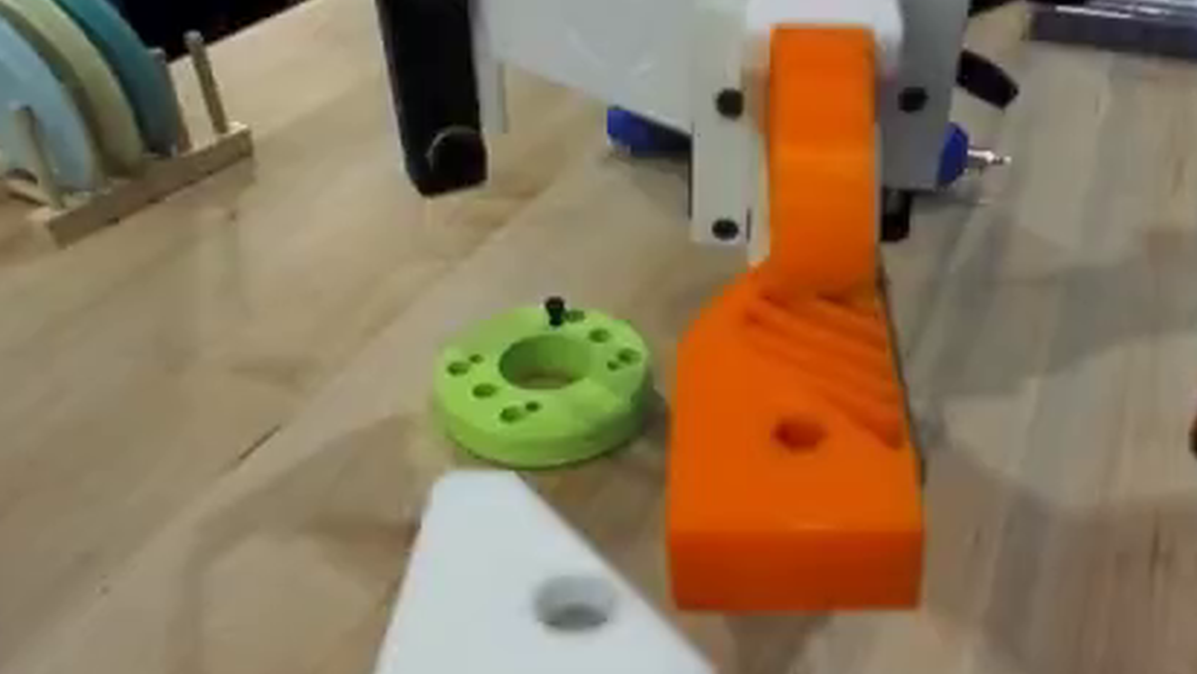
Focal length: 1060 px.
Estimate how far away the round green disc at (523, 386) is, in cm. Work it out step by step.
True span ≈ 8.6 cm
Edge pixels: (434, 386), (649, 386)
Apparent span = 649 - 434 = 215 px
Depth = focal length × true span / apparent span = 1060 × 8.6 / 215 = 42.4 cm
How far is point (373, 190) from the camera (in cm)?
59.0
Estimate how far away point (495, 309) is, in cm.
50.0
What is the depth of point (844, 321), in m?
0.191
